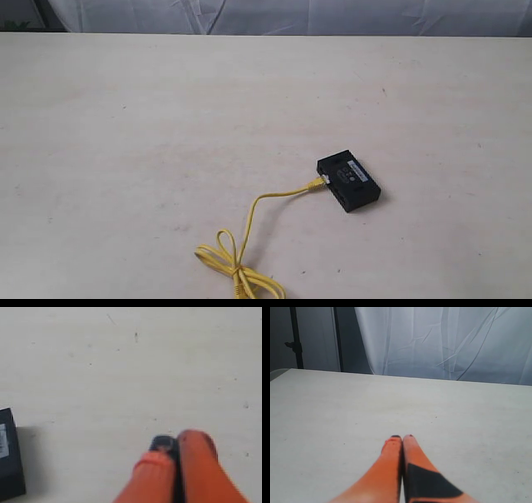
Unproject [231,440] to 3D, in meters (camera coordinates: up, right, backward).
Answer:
(-0.031, 0.086, -0.372)

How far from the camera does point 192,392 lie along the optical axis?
426 millimetres

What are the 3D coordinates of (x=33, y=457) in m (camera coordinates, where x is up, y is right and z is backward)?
(-0.042, -0.079, -0.379)

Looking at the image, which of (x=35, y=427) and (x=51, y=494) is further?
(x=35, y=427)

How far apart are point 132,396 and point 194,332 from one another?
14.0cm

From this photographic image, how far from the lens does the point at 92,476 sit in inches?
14.03

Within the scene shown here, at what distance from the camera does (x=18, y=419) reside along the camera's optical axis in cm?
41.8

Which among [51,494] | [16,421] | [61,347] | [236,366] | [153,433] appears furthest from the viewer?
[61,347]

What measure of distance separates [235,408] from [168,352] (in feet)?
0.395

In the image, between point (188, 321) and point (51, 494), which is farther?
point (188, 321)

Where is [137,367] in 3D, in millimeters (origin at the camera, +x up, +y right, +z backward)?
(40, 7, -468)

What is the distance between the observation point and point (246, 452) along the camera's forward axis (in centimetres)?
36.0

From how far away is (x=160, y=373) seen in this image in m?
0.457

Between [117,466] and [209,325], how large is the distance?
24.8 centimetres

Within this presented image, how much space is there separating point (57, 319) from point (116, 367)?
145 mm

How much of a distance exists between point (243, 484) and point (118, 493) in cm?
9.5

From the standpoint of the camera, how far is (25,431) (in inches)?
15.93

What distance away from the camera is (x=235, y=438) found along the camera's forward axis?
37.3cm

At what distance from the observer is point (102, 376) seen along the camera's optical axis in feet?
1.509

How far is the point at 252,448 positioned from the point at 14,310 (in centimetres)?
38.5

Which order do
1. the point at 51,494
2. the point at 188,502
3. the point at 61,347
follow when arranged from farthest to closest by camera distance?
1. the point at 61,347
2. the point at 51,494
3. the point at 188,502

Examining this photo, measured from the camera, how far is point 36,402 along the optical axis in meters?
0.436

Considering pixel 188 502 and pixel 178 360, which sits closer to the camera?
pixel 188 502
